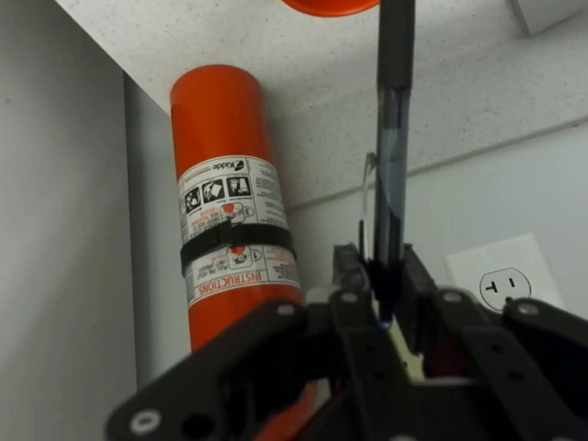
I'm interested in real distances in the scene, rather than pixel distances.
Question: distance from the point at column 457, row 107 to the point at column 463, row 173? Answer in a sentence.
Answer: I get 6.1 cm.

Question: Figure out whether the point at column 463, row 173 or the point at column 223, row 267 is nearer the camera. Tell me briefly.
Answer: Looks like the point at column 223, row 267.

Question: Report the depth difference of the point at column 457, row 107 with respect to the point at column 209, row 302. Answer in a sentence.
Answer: The point at column 457, row 107 sits 9.9 cm further back.

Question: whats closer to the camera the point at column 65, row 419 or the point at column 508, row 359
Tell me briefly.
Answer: The point at column 508, row 359, it seems.

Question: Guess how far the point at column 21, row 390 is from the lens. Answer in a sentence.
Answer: It's about 28.9 cm away.

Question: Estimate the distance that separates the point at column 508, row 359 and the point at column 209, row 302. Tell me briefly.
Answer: About 22.3 cm.

